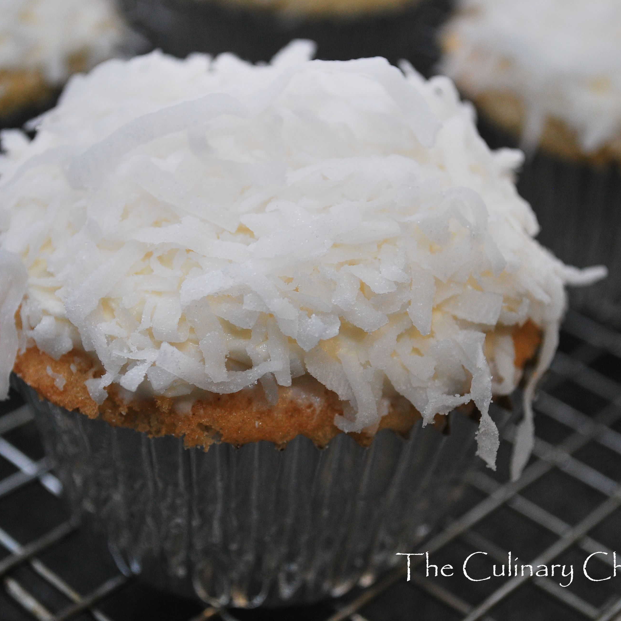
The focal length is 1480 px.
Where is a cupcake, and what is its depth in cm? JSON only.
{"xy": [260, 311], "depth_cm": 19.0}
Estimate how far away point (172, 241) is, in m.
0.194
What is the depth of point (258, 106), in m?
0.204
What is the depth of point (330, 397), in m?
0.198
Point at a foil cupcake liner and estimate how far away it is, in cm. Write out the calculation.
Pixel: (257, 506)
Edge pixels: (68, 495), (454, 513)
Span in the image = sqrt((454 - 68)**2 + (513 - 495)**2) = 386 px
Actual span ~ 5.6 cm
Distance = focal length * actual span / span in the image = 1480 * 5.6 / 386 = 21.5 cm
